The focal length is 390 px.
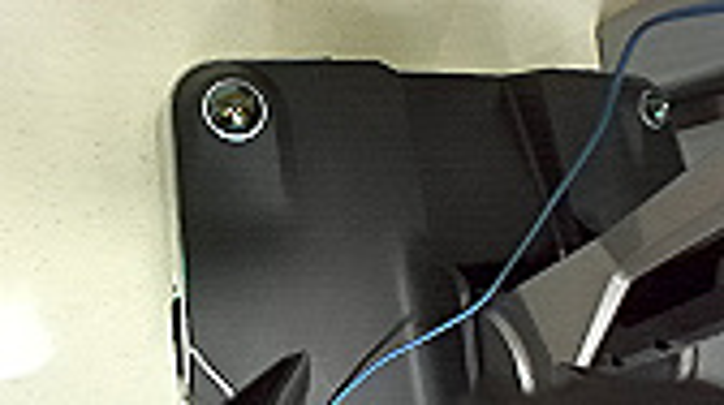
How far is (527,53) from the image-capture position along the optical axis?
848 mm

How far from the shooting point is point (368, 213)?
1.212ft

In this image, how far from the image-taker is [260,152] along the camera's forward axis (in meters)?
0.353

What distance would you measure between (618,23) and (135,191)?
1023 millimetres

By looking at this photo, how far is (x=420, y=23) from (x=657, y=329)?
678 mm

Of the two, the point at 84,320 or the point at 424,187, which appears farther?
the point at 84,320

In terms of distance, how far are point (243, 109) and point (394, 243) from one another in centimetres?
18.2

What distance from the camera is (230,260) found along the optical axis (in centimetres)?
33.4

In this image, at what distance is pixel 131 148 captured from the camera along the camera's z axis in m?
0.578

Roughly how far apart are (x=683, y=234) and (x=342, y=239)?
24.4 centimetres

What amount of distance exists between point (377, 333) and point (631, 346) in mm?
187

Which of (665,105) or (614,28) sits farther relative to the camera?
(614,28)

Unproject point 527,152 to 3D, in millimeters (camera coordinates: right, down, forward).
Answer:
(209, -63, 493)

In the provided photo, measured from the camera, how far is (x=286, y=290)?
34.1cm

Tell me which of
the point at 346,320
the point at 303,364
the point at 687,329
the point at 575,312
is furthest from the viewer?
the point at 346,320

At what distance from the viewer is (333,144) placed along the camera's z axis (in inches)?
14.73

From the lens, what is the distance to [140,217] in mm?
573

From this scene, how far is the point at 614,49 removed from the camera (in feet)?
2.894

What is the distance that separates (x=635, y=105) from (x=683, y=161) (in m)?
0.110

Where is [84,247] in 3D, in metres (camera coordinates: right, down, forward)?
(-0.390, 0.063, 0.549)

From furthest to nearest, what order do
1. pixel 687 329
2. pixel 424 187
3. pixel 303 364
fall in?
pixel 424 187 → pixel 687 329 → pixel 303 364

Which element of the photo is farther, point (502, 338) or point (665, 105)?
point (665, 105)

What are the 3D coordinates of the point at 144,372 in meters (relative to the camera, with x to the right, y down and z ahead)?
(-0.309, 0.242, 0.555)
